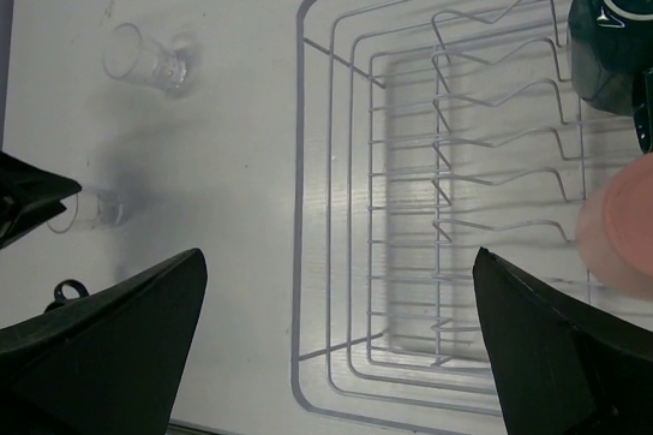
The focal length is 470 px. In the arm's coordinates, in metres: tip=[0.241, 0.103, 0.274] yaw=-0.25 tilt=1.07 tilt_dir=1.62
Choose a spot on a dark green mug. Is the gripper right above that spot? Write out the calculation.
Dark green mug: pixel (649, 4)
Where the gripper would land: (505, 260)
Offset right in the picture ≈ 0.101 m
Offset up in the picture ≈ 0.126 m
Picture right, in the arm's axes = (cos(yaw), sin(yaw)) = (cos(-0.25), sin(-0.25)) = (0.969, -0.247)
Picture up, in the arm's axes = (-sin(yaw), cos(yaw)) = (0.247, 0.969)
Move = offset right × picture right + offset up × picture up = 0.101 × (0.969, -0.247) + 0.126 × (0.247, 0.969) = (0.129, 0.097) m
New position = tip + move = (0.241, 0.103) + (0.129, 0.097) = (0.370, 0.200) m
Distance to move = √(0.129² + 0.097²) = 0.161 m
Lined up (within 0.02 m)? 0.161 ≥ 0.02, so no
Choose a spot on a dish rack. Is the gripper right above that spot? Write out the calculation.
Dish rack: pixel (449, 142)
Where the gripper would land: (505, 260)
Offset right in the picture ≈ -0.042 m
Offset up in the picture ≈ 0.102 m
Picture right, in the arm's axes = (cos(yaw), sin(yaw)) = (cos(-0.25), sin(-0.25)) = (0.969, -0.247)
Picture up, in the arm's axes = (-sin(yaw), cos(yaw)) = (0.247, 0.969)
Move = offset right × picture right + offset up × picture up = -0.042 × (0.969, -0.247) + 0.102 × (0.247, 0.969) = (-0.016, 0.109) m
New position = tip + move = (0.241, 0.103) + (-0.016, 0.109) = (0.225, 0.212) m
Distance to move = √((-0.016)² + 0.109²) = 0.110 m
Lined up (within 0.02 m)? 0.110 ≥ 0.02, so no
